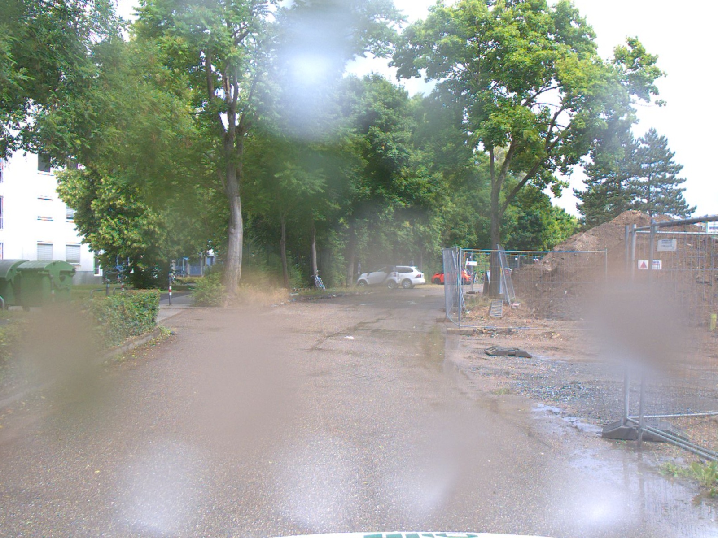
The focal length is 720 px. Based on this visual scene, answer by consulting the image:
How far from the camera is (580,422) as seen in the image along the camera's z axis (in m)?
7.95

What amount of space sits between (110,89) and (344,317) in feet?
45.3

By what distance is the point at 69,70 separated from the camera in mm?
9444

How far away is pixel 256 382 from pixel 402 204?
2776cm

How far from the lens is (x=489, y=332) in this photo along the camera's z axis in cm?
1782

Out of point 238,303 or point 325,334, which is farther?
point 238,303

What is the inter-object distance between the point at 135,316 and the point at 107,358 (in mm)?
2236

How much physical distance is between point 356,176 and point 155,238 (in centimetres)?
1107

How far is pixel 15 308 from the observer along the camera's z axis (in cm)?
2068

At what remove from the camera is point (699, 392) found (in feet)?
32.7

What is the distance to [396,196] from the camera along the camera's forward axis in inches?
1509

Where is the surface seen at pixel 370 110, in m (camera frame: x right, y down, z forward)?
(0.58, -7.29, 34.77)

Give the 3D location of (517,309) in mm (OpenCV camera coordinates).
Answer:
(5114, 1227, 23192)

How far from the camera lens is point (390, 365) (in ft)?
41.0

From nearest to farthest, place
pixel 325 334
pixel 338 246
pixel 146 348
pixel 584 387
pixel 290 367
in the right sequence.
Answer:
pixel 584 387 → pixel 290 367 → pixel 146 348 → pixel 325 334 → pixel 338 246

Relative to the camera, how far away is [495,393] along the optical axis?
32.0 feet

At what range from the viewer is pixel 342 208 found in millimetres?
37665

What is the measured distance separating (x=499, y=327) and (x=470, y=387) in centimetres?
935

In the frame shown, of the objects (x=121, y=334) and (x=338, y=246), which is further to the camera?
(x=338, y=246)

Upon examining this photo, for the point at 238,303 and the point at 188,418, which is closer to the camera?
the point at 188,418

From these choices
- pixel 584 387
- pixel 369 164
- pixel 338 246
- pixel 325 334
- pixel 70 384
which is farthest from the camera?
pixel 338 246

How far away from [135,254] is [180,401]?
1219 inches

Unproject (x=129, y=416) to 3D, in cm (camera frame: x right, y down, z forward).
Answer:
(-244, 150, 780)
